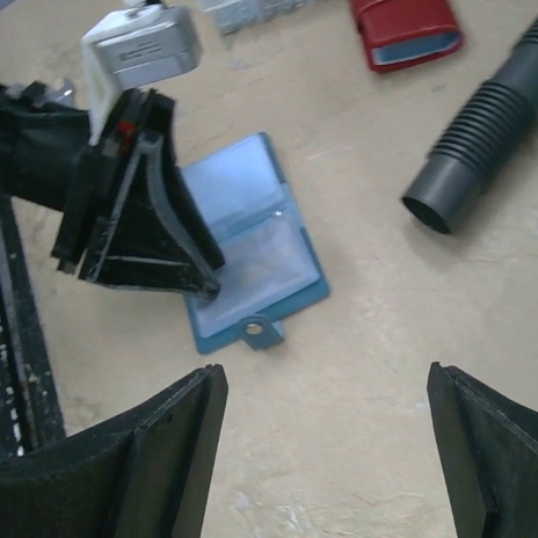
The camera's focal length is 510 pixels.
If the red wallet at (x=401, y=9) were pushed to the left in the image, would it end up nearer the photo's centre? yes
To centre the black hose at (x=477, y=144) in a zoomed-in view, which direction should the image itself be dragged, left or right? left
